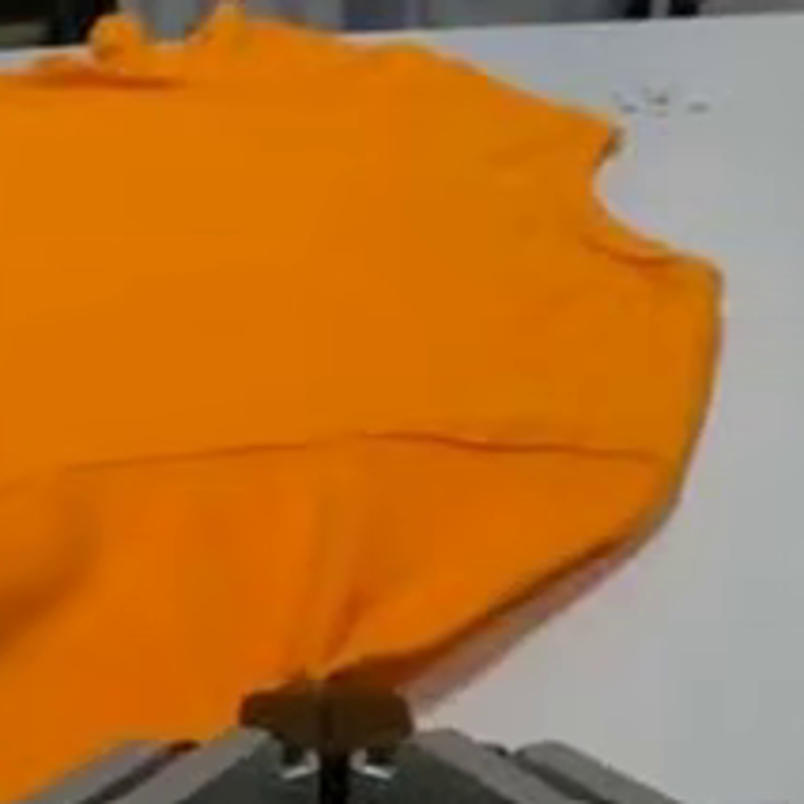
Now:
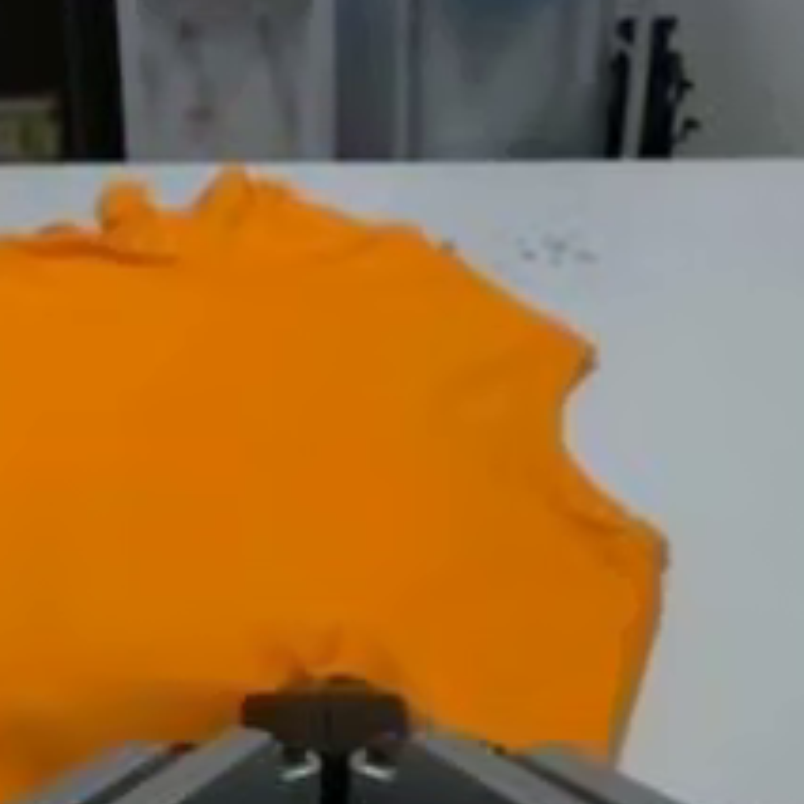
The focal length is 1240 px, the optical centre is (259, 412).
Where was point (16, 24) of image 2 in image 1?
out of view
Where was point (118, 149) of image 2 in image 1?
hidden
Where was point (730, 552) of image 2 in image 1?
out of view
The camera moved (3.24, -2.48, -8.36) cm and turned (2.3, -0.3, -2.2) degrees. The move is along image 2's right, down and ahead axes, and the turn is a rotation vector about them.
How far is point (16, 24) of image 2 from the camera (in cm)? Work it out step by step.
Same point in image 1: out of view, so can't triangulate
Depth by eye ≈ 202.5 cm
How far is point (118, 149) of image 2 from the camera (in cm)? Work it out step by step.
Same point in image 1: hidden, so can't triangulate
Depth by eye ≈ 198.9 cm
